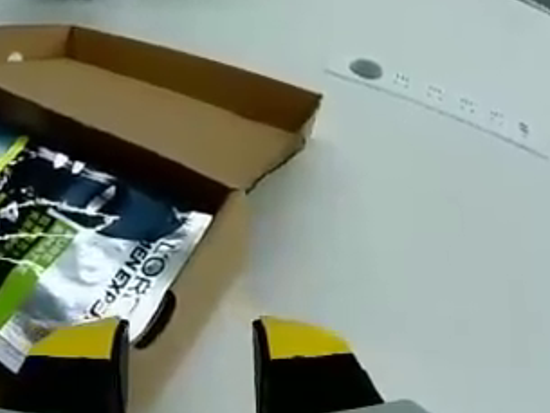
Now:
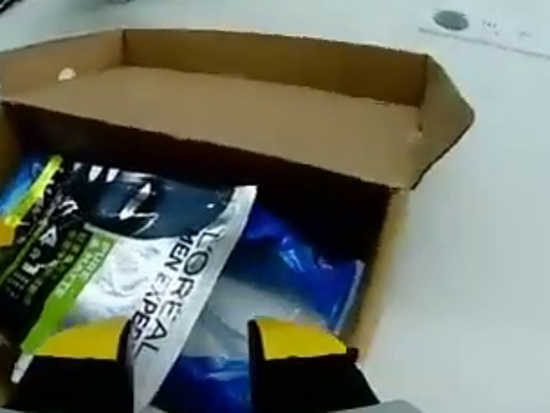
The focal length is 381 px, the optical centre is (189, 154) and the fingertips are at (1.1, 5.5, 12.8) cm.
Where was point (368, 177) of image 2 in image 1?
[221, 180]
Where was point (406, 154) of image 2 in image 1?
[257, 165]
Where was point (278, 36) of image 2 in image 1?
[202, 58]
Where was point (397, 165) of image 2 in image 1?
[245, 172]
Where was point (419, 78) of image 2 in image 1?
[306, 112]
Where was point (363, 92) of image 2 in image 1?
[260, 117]
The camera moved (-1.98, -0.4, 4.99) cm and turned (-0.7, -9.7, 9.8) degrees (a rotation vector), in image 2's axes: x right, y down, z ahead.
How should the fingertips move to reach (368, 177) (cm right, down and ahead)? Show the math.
Same point in image 1: (221, 180)
Lens distortion: too large to triangulate
Depth by eye: about 13.5 cm
Right of the camera: about 6.9 cm
Down from the camera: about 0.9 cm
Offset = (right, down, depth) - fingertips = (6.9, 0.9, 13.5) - (1.1, 5.5, 12.8) = (5.8, -4.6, 0.7) cm
Is that point where the fingertips would close? no
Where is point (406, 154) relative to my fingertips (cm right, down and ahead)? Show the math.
Same point in image 1: (257, 165)
Lens distortion: too large to triangulate
Depth by eye: about 15.6 cm
Right of the camera: about 10.1 cm
Down from the camera: about 0.0 cm
Offset = (right, down, depth) - fingertips = (10.1, 0.0, 15.6) - (1.1, 5.5, 12.8) = (9.0, -5.5, 2.8) cm
Is that point where the fingertips would close? no
